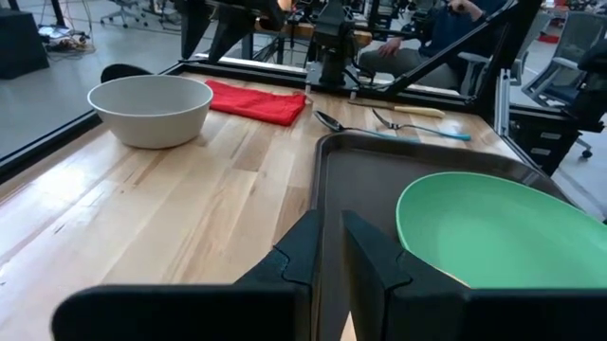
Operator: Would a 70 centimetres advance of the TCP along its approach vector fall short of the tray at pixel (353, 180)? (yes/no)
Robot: No
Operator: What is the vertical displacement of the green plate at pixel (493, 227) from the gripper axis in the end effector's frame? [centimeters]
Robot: About 13.7 centimetres down.
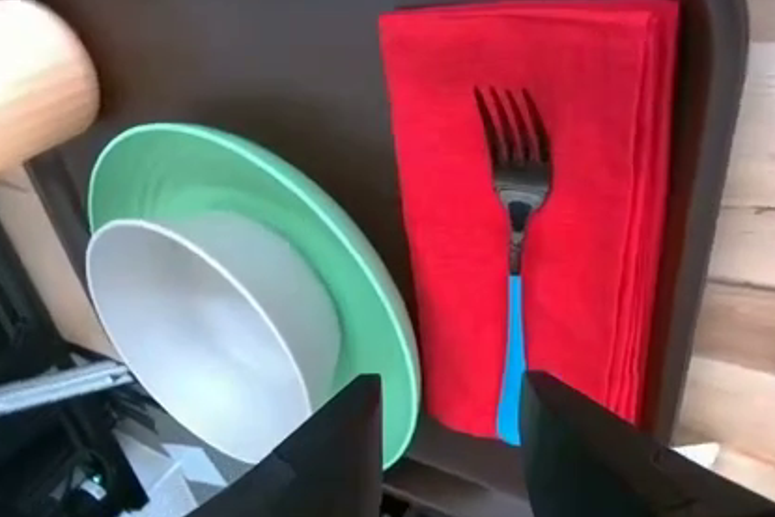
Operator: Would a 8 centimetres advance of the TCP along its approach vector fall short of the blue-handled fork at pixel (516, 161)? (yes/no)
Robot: Yes
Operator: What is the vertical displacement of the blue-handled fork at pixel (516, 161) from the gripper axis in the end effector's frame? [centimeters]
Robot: About 1.9 centimetres up.
